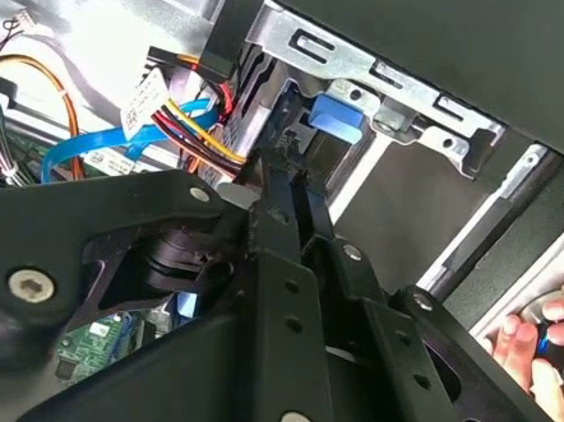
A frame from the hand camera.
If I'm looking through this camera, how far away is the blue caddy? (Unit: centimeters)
around 15.3 cm
